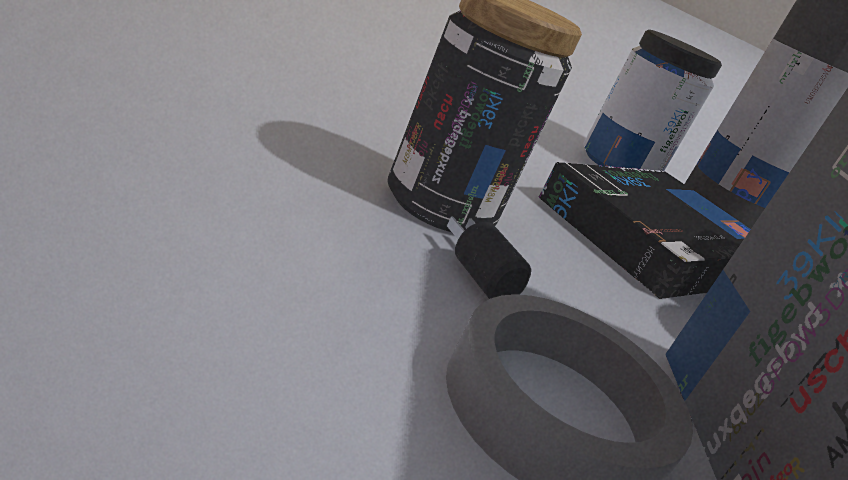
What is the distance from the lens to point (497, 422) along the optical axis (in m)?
0.25

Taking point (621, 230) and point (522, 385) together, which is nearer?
point (522, 385)

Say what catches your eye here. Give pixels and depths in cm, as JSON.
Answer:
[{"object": "charger", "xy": [490, 258], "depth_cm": 34.3}, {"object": "jar", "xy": [651, 104], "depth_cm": 58.8}]

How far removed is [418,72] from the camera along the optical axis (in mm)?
679

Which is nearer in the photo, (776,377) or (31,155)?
(776,377)

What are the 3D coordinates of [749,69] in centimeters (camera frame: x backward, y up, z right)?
(-215.4, 53.6, 102.4)

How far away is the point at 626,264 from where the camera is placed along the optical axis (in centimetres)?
44.6

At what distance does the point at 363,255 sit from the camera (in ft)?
1.13

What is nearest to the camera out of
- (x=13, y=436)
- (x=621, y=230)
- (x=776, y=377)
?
(x=13, y=436)

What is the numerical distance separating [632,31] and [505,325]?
1713mm

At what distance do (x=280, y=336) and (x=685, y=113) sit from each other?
454 mm

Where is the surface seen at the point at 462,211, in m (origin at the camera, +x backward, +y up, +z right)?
(-0.388, 0.016, 0.022)

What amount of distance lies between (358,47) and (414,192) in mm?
335

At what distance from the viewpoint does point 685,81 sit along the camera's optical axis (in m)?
0.57

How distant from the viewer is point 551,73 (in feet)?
1.17

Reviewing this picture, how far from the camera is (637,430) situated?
0.970 ft

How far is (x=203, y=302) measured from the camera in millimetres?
269

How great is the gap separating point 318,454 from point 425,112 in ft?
0.69
